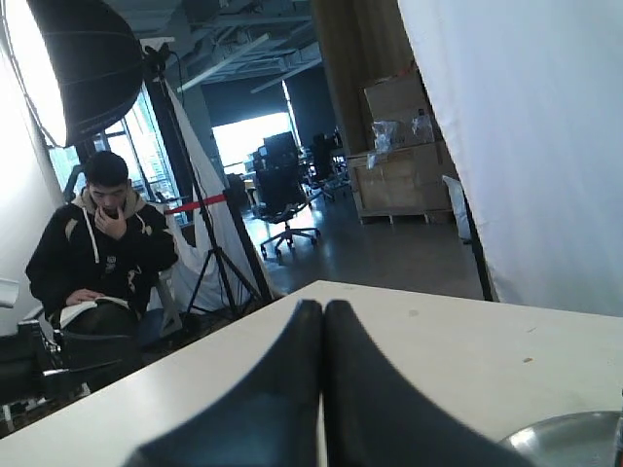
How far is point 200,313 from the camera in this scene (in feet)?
8.990

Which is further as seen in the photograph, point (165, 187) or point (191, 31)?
point (191, 31)

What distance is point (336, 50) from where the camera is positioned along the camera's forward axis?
4.403 m

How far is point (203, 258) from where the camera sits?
2.700 meters

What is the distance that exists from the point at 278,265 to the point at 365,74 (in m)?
1.990

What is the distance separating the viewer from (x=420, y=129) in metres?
4.093

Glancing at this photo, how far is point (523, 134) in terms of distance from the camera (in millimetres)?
995

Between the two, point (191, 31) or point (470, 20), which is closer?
point (470, 20)

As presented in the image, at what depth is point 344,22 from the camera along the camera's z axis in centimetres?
438.9

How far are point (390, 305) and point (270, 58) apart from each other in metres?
5.241

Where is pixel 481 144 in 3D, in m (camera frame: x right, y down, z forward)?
(0.392, -0.157, 1.107)

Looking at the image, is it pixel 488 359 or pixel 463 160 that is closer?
pixel 488 359

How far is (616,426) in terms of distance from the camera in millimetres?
447

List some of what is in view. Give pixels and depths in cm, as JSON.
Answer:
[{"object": "tray", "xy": [564, 440], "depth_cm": 45.6}, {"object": "seated person", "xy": [102, 249], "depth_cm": 206.0}]

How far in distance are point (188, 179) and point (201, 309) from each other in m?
0.864

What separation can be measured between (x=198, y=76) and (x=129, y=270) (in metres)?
3.833

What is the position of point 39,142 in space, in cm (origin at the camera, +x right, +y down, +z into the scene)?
(-108.7, -28.3, 194.3)

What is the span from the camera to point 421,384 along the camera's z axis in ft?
2.065
